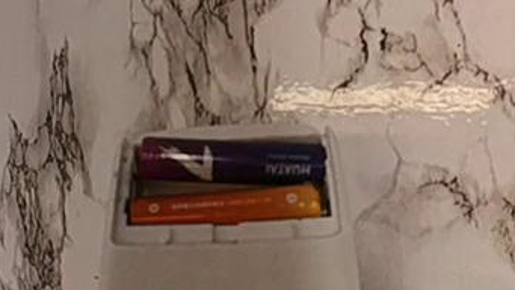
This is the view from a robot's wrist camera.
Input: If each half of the frame held a separate inventory, which half's inventory, right or left, would be missing the purple battery at (x=166, y=159)?
Output: Right
Input: Which side of the purple battery at (x=166, y=159) is the orange battery at (x=293, y=201) on, right or left?
Output: Right
